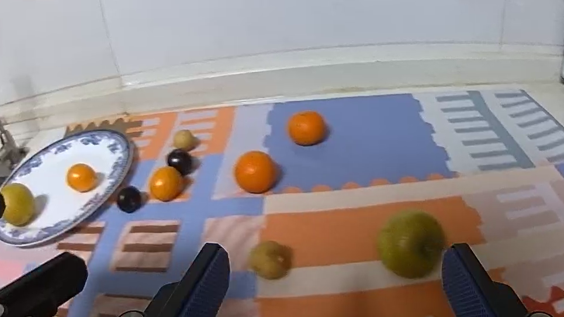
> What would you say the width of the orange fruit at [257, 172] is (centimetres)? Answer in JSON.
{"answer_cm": 4.1}
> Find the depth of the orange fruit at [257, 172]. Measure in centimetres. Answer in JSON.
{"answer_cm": 32.3}
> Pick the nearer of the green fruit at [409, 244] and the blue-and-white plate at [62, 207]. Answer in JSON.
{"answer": "green fruit"}
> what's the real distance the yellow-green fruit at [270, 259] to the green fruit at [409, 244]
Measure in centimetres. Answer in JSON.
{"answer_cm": 9.8}
